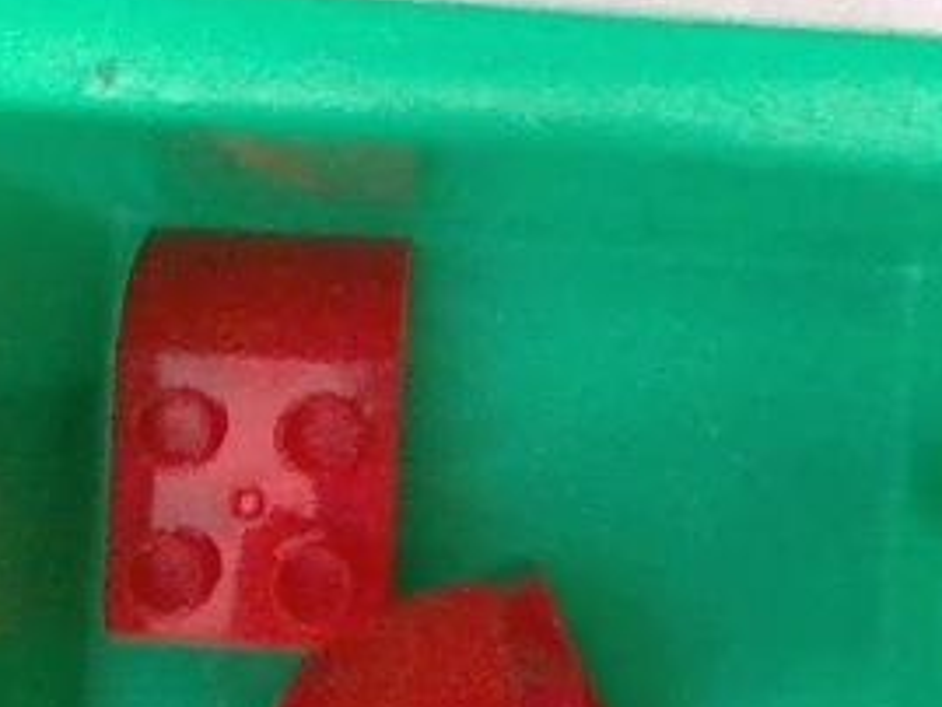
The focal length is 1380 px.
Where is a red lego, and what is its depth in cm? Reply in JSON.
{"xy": [260, 344], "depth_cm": 15.4}
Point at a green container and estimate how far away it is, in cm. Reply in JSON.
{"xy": [929, 397], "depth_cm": 15.8}
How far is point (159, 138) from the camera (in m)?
0.104
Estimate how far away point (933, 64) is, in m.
0.093
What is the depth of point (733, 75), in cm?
9.4
